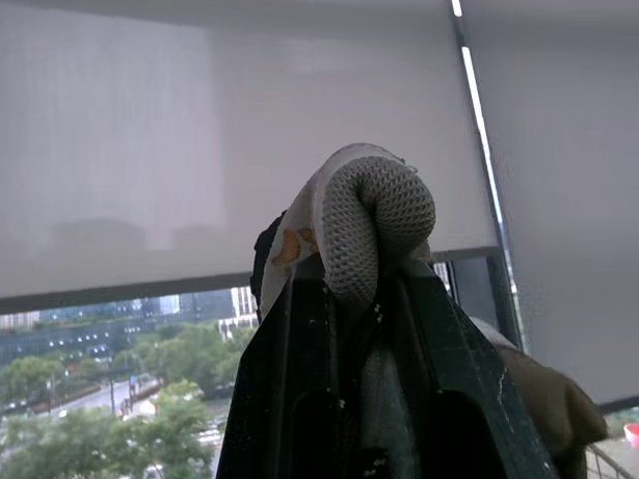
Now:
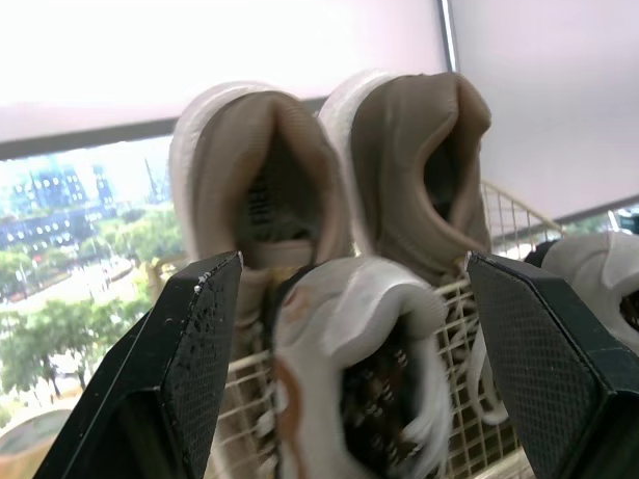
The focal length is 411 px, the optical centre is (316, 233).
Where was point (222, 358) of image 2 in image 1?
on the gripper
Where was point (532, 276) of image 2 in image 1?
on the gripper
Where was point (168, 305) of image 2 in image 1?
on the gripper
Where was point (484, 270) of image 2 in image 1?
on the gripper
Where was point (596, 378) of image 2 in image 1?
on the gripper
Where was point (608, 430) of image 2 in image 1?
on the gripper
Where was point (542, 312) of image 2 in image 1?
on the gripper
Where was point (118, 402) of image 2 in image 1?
on the gripper
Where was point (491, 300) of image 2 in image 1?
on the gripper
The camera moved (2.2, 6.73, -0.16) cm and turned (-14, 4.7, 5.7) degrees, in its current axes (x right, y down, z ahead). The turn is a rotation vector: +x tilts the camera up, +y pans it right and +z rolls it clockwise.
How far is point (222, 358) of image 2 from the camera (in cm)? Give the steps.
In image 1: it moves with the camera, so can't triangulate
Depth by eye ≈ 8.7 cm
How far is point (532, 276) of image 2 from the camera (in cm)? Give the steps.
In image 1: it moves with the camera, so can't triangulate
Depth by eye ≈ 8.1 cm
